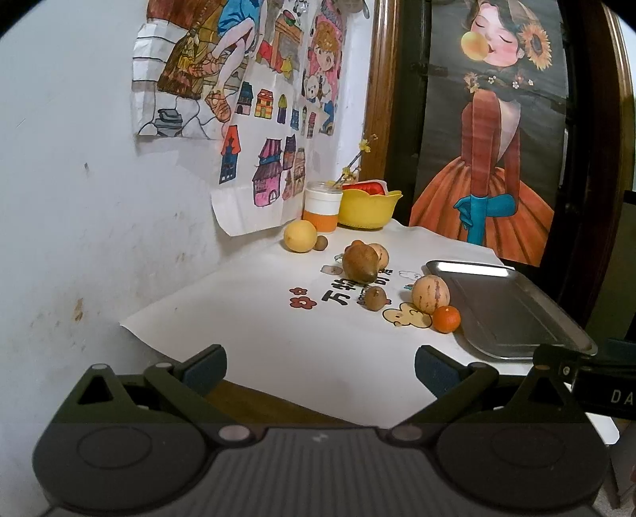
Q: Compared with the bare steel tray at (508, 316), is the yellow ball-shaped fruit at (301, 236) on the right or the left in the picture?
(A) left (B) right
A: (A) left
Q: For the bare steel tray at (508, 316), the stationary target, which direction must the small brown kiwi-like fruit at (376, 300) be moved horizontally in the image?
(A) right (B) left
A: (A) right
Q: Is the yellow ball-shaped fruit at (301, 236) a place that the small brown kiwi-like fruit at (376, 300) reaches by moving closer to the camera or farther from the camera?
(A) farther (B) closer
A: (A) farther
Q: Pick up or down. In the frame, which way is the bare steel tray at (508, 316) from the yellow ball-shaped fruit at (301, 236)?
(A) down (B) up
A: (A) down
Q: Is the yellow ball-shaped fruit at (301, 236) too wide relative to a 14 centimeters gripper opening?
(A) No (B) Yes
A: (A) No
